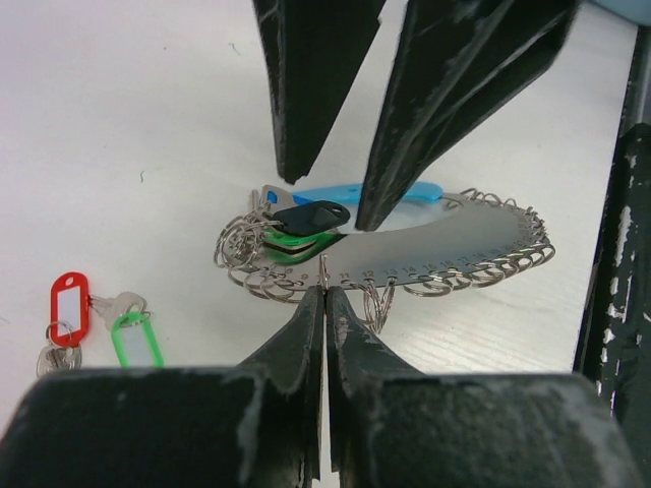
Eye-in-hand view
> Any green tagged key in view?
yes
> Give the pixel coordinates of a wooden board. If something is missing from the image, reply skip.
skip
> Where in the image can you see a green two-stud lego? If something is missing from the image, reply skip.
skip
